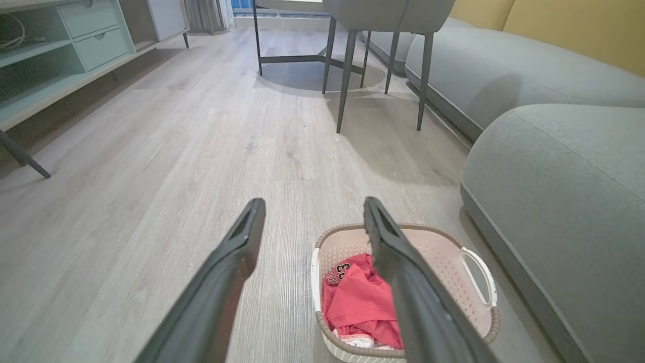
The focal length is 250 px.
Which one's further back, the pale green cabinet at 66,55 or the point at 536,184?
the pale green cabinet at 66,55
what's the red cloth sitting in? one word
basket
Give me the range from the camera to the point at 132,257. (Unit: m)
0.602 m
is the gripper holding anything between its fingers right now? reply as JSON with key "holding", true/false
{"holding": false}
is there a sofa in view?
Yes, there's a grey sofa along the right side.
